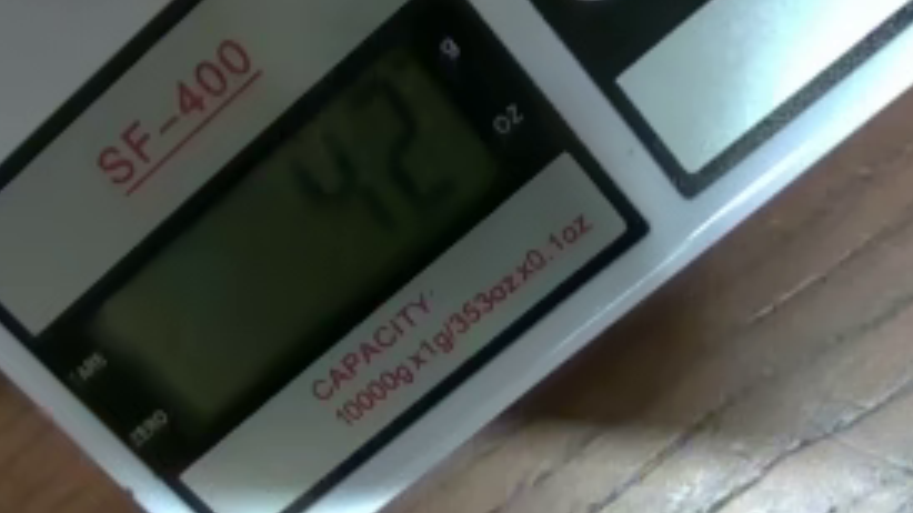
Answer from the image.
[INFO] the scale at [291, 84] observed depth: 4.9 inches
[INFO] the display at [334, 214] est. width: 0.9 inches
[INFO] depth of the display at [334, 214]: 5.1 inches
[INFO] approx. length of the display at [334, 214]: 2.0 inches
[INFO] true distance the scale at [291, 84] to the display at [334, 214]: 0.6 inches
